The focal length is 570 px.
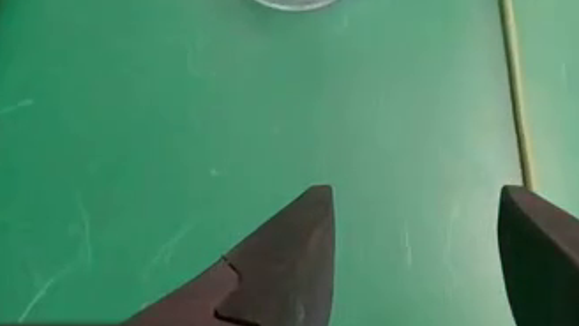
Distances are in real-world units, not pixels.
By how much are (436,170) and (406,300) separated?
5.0cm

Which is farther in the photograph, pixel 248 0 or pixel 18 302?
pixel 248 0

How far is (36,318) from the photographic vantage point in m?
0.228

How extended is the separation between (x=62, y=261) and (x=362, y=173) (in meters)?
0.119

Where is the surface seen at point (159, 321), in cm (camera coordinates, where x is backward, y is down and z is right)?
(-6.2, 1.6, -1.3)

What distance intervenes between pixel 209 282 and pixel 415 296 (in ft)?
0.484

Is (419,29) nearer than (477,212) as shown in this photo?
No

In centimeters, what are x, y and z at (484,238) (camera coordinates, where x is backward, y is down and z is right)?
(-20.5, 2.8, 7.2)

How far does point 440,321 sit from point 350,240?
1.69 inches

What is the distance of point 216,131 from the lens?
239 millimetres

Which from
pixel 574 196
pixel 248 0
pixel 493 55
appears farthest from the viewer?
pixel 248 0

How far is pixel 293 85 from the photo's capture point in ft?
0.786

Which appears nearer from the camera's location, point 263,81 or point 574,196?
point 574,196

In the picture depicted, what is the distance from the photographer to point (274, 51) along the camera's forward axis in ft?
0.808

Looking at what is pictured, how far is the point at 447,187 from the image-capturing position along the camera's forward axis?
0.701 feet

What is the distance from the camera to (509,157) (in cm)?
21.2

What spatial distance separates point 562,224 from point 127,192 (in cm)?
18.7

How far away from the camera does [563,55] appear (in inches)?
8.72

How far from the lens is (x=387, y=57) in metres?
0.236

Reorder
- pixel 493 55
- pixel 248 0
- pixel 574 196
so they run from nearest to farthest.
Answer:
pixel 574 196
pixel 493 55
pixel 248 0

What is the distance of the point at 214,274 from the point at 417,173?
0.156 m

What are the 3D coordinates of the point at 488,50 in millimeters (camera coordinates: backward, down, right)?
(-228, -47, 83)

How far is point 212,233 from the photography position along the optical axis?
0.225m
